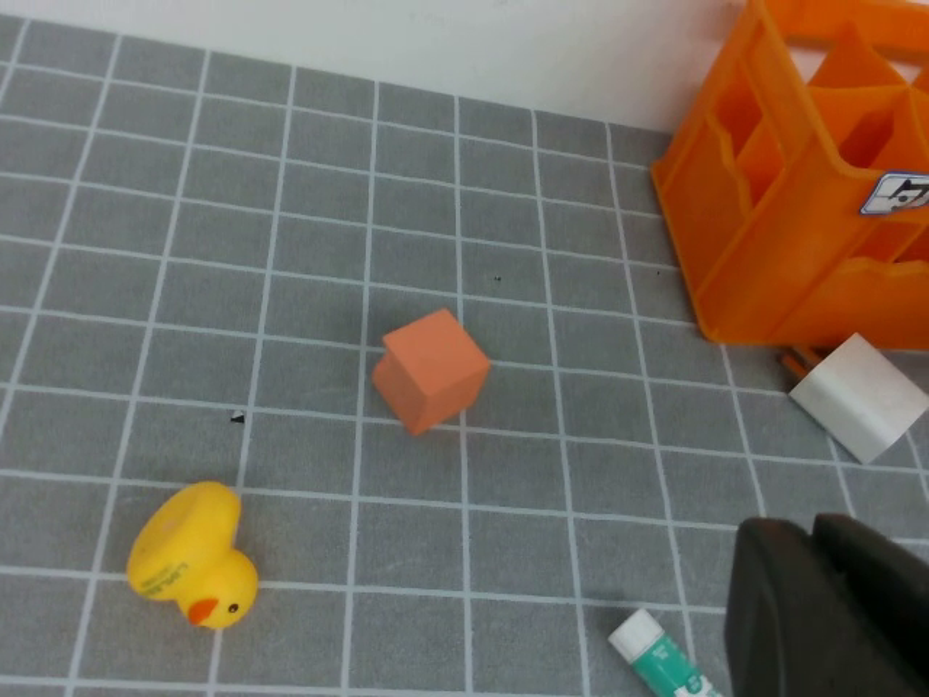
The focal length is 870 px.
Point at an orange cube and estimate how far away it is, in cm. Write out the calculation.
Pixel: (430, 373)
Edge pixels: (385, 400), (470, 339)
Size in the image = sqrt((470 - 385)**2 + (400 - 339)**2) = 105 px
True size ~ 5.0 cm
Distance from the camera = focal length * true size / size in the image = 870 * 5.0 / 105 = 41.4 cm
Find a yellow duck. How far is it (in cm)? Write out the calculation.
Pixel: (185, 562)
Edge pixels: (149, 521), (257, 581)
Size in the image = sqrt((257 - 149)**2 + (581 - 521)**2) = 124 px
True size ~ 4.7 cm
Distance from the camera = focal length * true size / size in the image = 870 * 4.7 / 124 = 33.0 cm
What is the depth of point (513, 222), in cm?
50.0
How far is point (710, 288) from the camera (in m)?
0.468
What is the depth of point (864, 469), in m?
0.454
